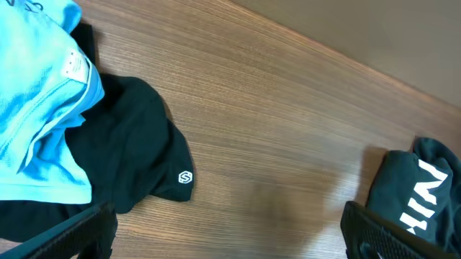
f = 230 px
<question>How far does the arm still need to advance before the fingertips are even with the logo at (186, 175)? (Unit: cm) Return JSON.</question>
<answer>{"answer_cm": 18}</answer>
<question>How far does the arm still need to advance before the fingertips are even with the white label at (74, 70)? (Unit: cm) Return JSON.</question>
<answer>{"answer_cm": 15}</answer>
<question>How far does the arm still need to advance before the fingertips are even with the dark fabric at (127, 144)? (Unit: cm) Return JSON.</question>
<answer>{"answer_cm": 17}</answer>
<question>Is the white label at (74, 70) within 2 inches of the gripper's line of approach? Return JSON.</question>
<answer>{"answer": false}</answer>
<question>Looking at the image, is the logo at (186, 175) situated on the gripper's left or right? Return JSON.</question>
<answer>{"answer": "left"}</answer>
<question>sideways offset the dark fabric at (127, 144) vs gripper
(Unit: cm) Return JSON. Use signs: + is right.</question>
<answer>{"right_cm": -12}</answer>
